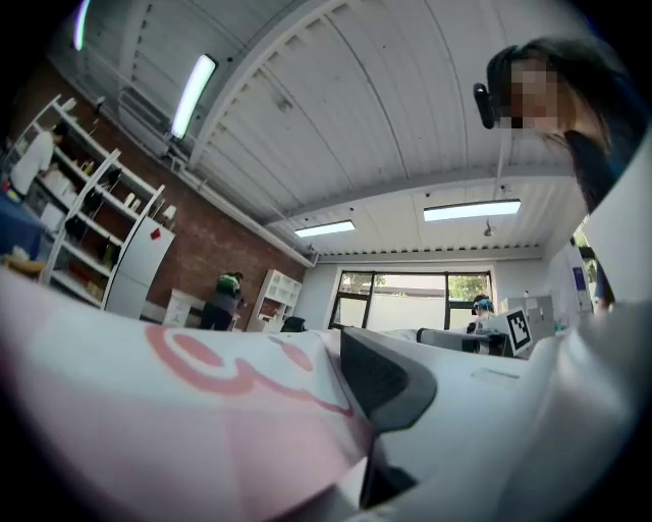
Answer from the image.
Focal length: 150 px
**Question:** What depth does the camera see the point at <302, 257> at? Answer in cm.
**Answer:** 408.8 centimetres, roughly.

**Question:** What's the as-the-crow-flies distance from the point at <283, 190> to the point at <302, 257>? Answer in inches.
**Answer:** My estimate is 79.9 inches.

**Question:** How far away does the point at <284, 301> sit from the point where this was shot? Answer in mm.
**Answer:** Estimated at 3737 millimetres.

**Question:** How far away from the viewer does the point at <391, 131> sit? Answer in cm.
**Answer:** Looks like 121.0 centimetres.

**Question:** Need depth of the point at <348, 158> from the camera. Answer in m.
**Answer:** Estimated at 1.635 metres.

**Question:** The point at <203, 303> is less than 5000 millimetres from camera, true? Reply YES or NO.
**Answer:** YES

